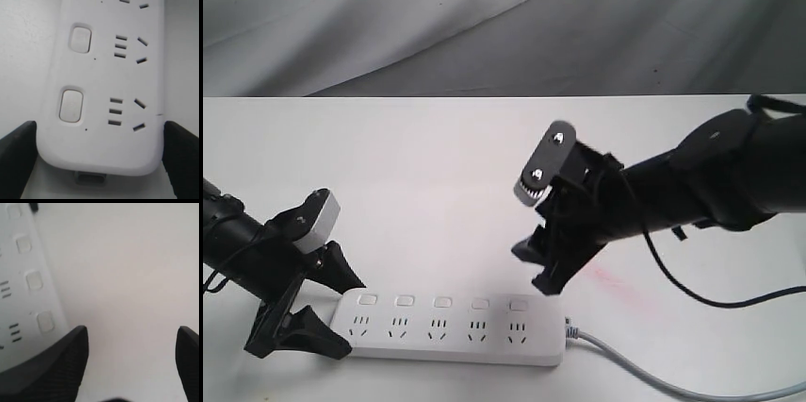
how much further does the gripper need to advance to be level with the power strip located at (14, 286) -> 8.3 cm.
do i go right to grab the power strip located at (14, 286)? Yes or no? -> No.
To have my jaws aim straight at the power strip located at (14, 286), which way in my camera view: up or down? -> Up.
